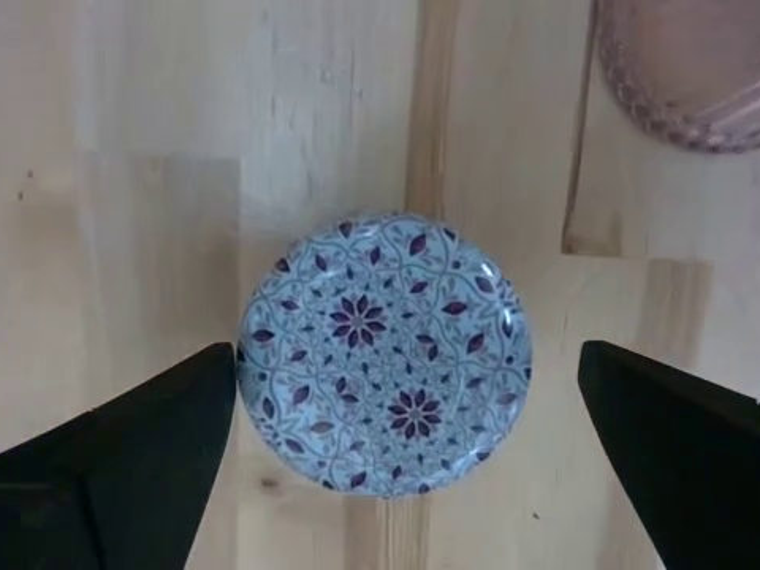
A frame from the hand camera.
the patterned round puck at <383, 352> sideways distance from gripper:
9 mm to the left.
